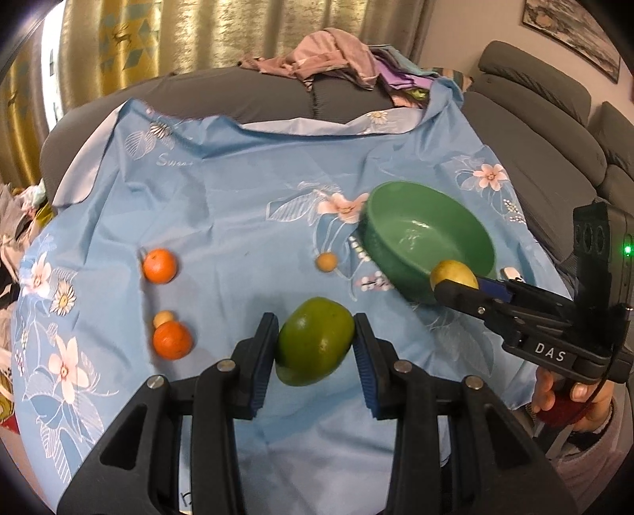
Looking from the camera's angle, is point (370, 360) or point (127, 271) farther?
point (127, 271)

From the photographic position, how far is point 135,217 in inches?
12.74

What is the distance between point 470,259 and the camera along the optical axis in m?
0.34

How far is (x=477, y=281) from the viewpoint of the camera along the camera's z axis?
16.9 centimetres

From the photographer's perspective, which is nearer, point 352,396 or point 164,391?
point 164,391

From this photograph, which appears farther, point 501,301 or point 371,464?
point 371,464

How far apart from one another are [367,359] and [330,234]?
0.863 ft

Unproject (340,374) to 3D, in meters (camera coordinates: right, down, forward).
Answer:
(0.024, 0.119, 0.231)

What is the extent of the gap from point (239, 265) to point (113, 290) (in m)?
0.18

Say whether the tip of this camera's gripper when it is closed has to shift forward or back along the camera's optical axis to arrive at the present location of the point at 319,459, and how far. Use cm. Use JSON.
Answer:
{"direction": "forward", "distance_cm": 2.3}

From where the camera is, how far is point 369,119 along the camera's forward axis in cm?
57.5

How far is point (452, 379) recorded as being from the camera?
22.5 centimetres

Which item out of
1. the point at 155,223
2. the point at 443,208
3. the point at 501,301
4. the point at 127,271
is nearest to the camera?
the point at 501,301

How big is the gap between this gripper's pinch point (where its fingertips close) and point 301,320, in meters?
0.03

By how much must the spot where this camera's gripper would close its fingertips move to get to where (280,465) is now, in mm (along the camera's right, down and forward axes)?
(-31, 137, 15)

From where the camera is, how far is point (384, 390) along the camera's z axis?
68 millimetres

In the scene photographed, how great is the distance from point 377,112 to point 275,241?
0.50 m

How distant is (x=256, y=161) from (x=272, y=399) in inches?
18.13

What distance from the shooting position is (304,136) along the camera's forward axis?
0.57 meters

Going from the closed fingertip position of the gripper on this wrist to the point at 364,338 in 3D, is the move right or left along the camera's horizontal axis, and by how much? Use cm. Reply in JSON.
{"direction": "right", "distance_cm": 1.9}

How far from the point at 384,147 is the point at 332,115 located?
0.17 metres

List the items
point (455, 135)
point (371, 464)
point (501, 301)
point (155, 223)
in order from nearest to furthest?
point (501, 301), point (371, 464), point (155, 223), point (455, 135)

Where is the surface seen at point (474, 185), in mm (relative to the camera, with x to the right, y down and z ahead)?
(470, -221, 594)

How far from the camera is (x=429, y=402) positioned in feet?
0.19

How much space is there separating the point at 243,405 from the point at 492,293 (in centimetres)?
19.2

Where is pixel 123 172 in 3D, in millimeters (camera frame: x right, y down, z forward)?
(-395, -177, 353)

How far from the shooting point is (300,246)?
343 millimetres
